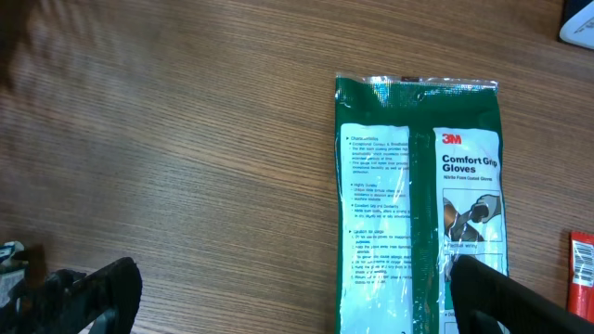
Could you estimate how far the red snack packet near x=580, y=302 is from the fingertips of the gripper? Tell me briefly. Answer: 26.3 cm, roughly.
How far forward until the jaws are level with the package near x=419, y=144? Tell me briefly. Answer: Approximately 14.4 cm.
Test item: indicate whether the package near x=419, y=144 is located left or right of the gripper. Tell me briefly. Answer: Confirmed: right.
